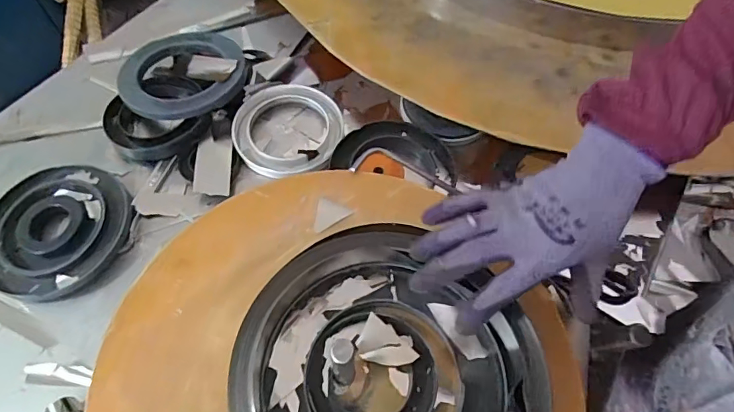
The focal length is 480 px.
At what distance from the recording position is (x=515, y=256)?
1.192 ft

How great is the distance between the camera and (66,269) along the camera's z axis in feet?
1.600

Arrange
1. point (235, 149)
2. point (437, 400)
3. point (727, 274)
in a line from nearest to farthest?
point (437, 400)
point (235, 149)
point (727, 274)

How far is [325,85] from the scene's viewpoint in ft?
2.140

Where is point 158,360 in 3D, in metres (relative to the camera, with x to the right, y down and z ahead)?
(-0.177, 0.131, 0.409)

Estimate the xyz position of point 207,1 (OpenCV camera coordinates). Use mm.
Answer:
(-260, -334, 769)

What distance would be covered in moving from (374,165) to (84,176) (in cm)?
33.4

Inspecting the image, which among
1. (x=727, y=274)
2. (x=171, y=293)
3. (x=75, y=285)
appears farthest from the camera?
(x=727, y=274)

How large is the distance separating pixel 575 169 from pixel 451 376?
0.638ft

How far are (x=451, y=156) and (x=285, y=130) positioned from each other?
210mm

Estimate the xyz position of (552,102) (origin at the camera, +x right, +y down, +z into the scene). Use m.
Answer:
(0.218, -0.123, 0.564)

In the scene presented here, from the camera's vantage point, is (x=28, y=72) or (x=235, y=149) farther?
(x=28, y=72)

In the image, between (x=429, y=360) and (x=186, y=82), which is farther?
(x=186, y=82)

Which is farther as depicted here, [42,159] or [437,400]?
[42,159]

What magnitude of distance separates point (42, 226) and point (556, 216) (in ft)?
1.687

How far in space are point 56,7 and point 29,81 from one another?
249 mm

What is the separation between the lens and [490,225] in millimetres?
379

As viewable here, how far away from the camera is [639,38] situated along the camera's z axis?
614mm

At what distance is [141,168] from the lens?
567mm

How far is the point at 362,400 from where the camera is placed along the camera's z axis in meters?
0.396

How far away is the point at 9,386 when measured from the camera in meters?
1.132

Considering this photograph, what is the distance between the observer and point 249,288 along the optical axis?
0.445 meters

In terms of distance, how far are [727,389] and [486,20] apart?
0.470 metres
